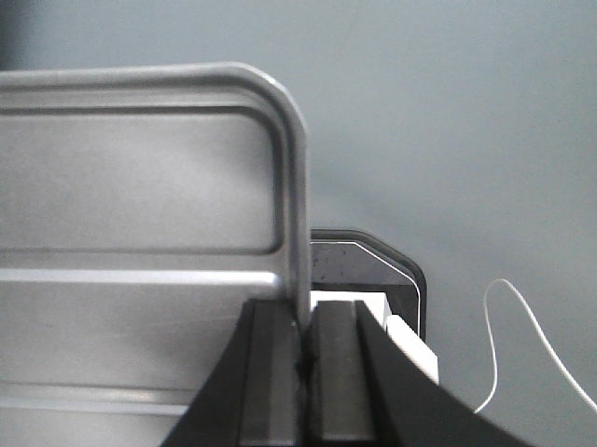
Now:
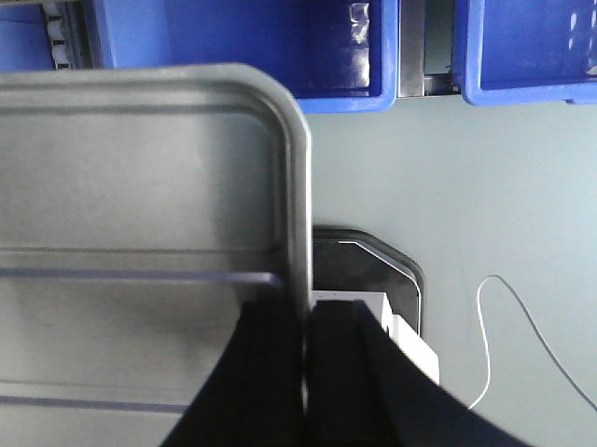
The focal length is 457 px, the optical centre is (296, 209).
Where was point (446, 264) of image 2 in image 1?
[449, 268]
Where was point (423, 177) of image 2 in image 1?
[427, 178]
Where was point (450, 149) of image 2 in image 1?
[453, 150]
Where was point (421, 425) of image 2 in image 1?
on the gripper
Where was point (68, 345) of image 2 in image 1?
[36, 382]
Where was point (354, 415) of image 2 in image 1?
on the gripper
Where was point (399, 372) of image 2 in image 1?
on the gripper
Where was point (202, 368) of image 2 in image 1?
hidden
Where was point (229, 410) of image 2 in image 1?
on the gripper
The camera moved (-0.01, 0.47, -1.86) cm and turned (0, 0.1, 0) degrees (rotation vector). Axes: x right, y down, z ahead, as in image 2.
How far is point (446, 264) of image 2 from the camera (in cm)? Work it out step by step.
Match in image 1: (449, 268)
Lens distortion: small
With the camera's turn undone = (449, 268) rotated by (0, -0.1, 0) degrees = (448, 268)
Disparity in y = 268 − 264 = 4 px, too small to triangulate
Estimated depth ≈ 97.9 cm
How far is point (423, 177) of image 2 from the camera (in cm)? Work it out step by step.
Match in image 1: (427, 178)
Lens distortion: small
With the camera's turn undone = (427, 178) rotated by (0, -0.1, 0) degrees = (426, 178)
Disparity in x = 426 − 423 = 3 px, too small to triangulate
Estimated depth ≈ 95.1 cm
